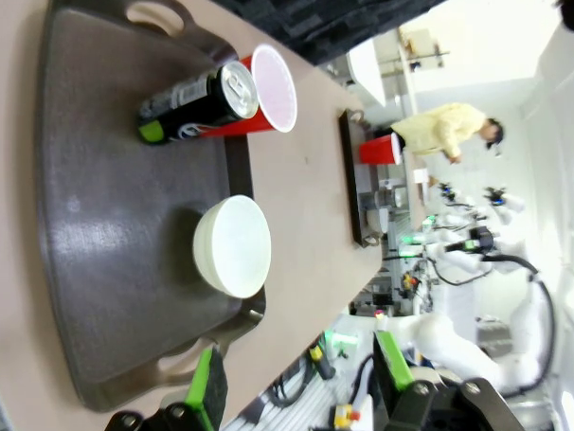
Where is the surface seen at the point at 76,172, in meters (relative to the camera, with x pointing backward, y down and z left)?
(-0.260, -0.038, 0.183)

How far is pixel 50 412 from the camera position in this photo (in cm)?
20.6

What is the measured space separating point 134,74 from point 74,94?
0.267ft

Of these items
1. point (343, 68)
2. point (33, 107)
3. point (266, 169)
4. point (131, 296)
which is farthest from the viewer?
point (343, 68)

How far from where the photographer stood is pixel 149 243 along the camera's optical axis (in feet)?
1.09

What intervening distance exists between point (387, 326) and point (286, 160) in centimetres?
71.4

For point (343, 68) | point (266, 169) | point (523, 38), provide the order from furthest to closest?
point (523, 38) > point (343, 68) > point (266, 169)

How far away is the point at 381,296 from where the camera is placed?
295.8 centimetres

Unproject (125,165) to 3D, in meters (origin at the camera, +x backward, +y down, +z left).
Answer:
(-0.310, -0.050, 0.158)

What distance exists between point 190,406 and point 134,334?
24.8cm

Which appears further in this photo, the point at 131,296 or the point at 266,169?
the point at 266,169

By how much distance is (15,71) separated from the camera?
7.78 inches

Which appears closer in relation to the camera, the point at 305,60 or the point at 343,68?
the point at 305,60

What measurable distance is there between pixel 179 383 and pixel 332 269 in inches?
19.46

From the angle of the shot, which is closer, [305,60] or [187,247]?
[187,247]

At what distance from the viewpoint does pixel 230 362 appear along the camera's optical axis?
1.374 ft

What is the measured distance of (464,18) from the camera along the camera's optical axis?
2.94 metres

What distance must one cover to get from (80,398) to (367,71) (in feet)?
4.49

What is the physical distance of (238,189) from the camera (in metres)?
0.46

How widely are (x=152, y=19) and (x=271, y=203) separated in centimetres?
32.5

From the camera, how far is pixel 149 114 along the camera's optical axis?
0.31 m

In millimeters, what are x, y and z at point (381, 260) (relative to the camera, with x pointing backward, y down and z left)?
(-1193, 162, -338)

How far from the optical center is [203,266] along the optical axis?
1.129ft
